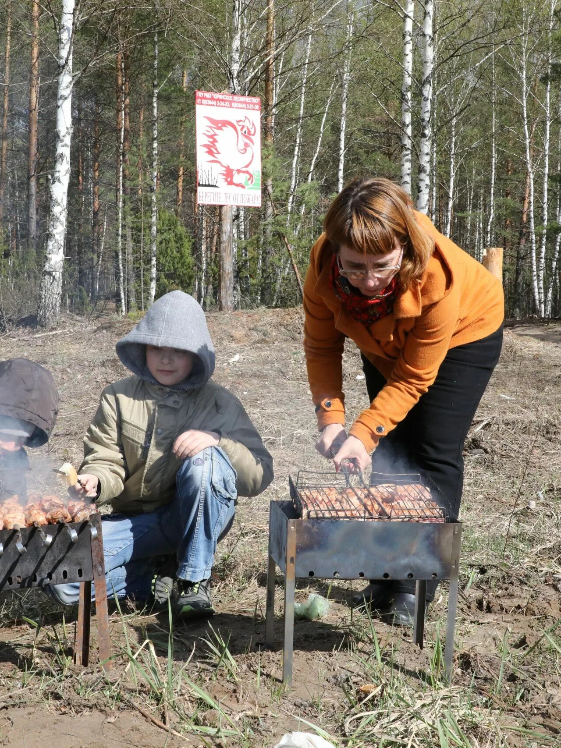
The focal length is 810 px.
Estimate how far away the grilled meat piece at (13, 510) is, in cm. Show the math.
Opposite edges: (14, 495), (19, 528)
Actual span ≈ 11.1 cm
Span in the image = √((19 − 14)² + (528 − 495)²) = 33 px
Distance = focal length × actual span ÷ span in the image = 810 × 11.1 ÷ 33 = 272.5 cm
